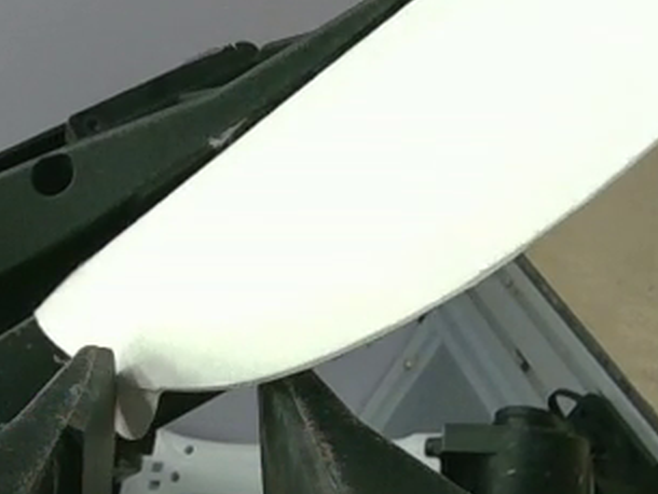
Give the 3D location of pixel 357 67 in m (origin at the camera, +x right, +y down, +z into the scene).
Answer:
(0.004, -0.029, 0.153)

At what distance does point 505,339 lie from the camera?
721mm

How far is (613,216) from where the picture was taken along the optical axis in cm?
67.5

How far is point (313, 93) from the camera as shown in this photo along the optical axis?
15.5cm

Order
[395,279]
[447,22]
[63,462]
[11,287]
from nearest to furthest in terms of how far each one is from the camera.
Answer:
[63,462] → [395,279] → [447,22] → [11,287]

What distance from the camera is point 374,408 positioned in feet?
2.758

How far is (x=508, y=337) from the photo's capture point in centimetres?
71.9

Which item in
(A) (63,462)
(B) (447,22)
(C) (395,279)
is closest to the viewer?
(A) (63,462)

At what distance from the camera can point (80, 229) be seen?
6.92 inches

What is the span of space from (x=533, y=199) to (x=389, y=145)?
0.026 meters

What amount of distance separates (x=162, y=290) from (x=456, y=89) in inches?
2.15

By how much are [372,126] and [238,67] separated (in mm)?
85

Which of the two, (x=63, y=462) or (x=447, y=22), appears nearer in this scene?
(x=63, y=462)

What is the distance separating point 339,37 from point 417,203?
4.5cm

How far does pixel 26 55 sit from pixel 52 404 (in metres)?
0.544

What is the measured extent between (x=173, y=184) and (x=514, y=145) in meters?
0.070

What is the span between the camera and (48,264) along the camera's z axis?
179 mm

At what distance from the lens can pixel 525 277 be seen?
0.723 meters

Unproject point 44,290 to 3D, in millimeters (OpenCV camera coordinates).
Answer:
(-57, 9, 182)

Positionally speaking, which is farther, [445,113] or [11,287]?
[11,287]

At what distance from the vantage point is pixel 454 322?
2.562 feet

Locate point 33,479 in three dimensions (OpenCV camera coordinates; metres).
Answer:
(-0.028, 0.022, 0.086)
